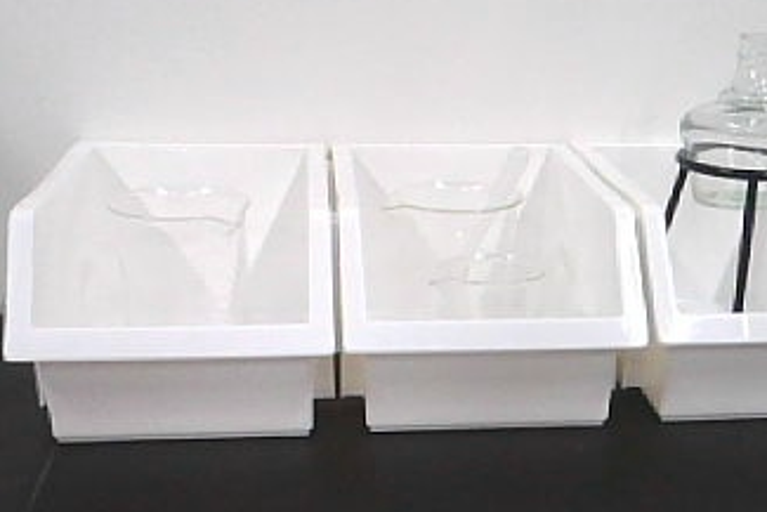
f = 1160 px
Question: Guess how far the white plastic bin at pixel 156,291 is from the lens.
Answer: 0.717 m

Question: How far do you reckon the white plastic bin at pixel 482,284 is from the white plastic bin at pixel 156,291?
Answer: 0.201 m

